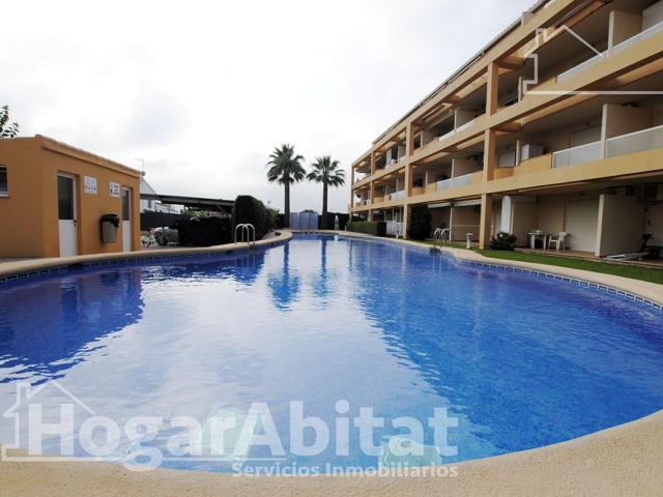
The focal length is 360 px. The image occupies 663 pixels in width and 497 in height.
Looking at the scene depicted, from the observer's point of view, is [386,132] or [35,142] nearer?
[35,142]

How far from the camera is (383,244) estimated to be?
24833mm

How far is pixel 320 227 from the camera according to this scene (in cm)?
5092

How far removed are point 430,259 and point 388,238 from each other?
11879 mm

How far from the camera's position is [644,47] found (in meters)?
10.3

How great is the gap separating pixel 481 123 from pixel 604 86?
258 inches

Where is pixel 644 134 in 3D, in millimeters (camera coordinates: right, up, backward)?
(10034, 3664, -11317)

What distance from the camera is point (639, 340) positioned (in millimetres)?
5347

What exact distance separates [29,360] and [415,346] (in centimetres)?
479

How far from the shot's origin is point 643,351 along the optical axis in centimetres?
489

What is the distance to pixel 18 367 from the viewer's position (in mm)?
4140

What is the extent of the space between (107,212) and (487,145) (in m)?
17.2

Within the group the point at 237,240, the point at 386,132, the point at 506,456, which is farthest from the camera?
the point at 386,132

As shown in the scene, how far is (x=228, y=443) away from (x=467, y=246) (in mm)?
17618

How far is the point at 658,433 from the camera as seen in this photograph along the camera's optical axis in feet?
7.11

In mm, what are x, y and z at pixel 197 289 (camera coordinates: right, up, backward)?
(-3198, -977, -8704)

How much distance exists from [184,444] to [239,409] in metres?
0.60

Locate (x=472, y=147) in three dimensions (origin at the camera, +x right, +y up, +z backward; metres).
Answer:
(8.78, 6.26, -22.14)

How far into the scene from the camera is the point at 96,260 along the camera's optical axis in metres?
11.4

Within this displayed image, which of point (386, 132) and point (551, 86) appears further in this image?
point (386, 132)

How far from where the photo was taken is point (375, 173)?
126 feet

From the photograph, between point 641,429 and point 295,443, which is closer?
point 641,429

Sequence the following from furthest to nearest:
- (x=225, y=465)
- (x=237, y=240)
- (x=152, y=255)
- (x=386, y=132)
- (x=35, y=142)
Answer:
1. (x=386, y=132)
2. (x=237, y=240)
3. (x=152, y=255)
4. (x=35, y=142)
5. (x=225, y=465)
